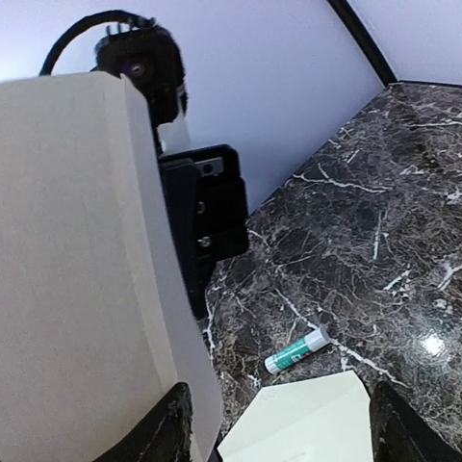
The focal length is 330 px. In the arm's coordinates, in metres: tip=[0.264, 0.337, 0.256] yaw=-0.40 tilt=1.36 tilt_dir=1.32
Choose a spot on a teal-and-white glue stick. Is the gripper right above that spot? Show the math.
Teal-and-white glue stick: at (318, 339)
Going straight down, the gripper lands at: (440, 461)
Offset right in the image ~ -0.109 m
Offset up in the image ~ 0.175 m
Image right, in the arm's axes = (cos(yaw), sin(yaw)) = (cos(-0.40), sin(-0.40)) = (0.921, -0.389)
Image up, in the arm's axes = (-sin(yaw), cos(yaw)) = (0.389, 0.921)
Move = offset right * image right + offset up * image up = -0.109 * (0.921, -0.389) + 0.175 * (0.389, 0.921) = (-0.032, 0.204) m
Goal = tip + move = (0.264, 0.337) + (-0.032, 0.204) = (0.232, 0.541) m
Length of the move = sqrt((-0.032)**2 + 0.204**2) = 0.206 m
Lined up (within 0.02 m)? 0.206 >= 0.02, so no
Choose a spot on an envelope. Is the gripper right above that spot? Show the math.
Envelope: at (309, 421)
Going straight down, the gripper lands at: (440, 461)
Offset right in the image ~ -0.137 m
Offset up in the image ~ 0.079 m
Image right, in the arm's axes = (cos(yaw), sin(yaw)) = (cos(-0.40), sin(-0.40)) = (0.921, -0.389)
Image up, in the arm's axes = (-sin(yaw), cos(yaw)) = (0.389, 0.921)
Move = offset right * image right + offset up * image up = -0.137 * (0.921, -0.389) + 0.079 * (0.389, 0.921) = (-0.095, 0.126) m
Goal = tip + move = (0.264, 0.337) + (-0.095, 0.126) = (0.169, 0.463) m
Length of the move = sqrt((-0.095)**2 + 0.126**2) = 0.158 m
Lined up (within 0.02 m)? 0.158 >= 0.02, so no
